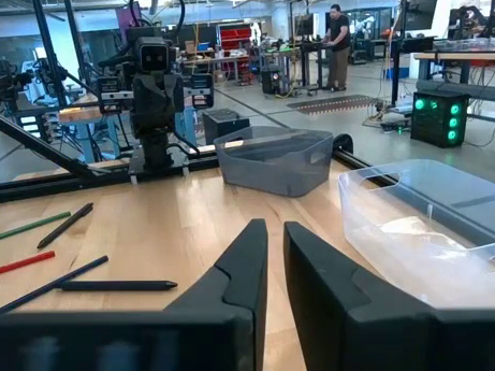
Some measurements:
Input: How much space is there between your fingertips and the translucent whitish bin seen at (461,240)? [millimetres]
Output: 393 millimetres
